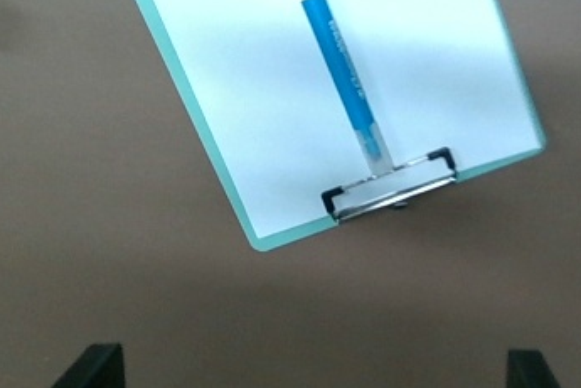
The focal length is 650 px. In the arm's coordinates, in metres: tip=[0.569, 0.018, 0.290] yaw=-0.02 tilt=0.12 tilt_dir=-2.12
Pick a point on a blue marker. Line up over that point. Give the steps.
Blue marker: pixel (317, 10)
Spot straight below the gripper: (369, 123)
Error right in the image ≈ -0.034 m
Error up in the image ≈ 0.075 m
Image right, in the arm's axes = (cos(yaw), sin(yaw)) = (cos(-0.02), sin(-0.02)) = (1.000, -0.020)
Image up, in the arm's axes = (-sin(yaw), cos(yaw)) = (0.020, 1.000)
Move = error right * image right + error up * image up = -0.034 * (1.000, -0.020) + 0.075 * (0.020, 1.000) = (-0.033, 0.076) m
New position = tip + move = (0.569, 0.018) + (-0.033, 0.076) = (0.536, 0.094) m
Length of the move = sqrt((-0.033)^2 + 0.076^2) = 0.083 m
Already lined up (within 0.02 m)? 0.083 >= 0.02, so no
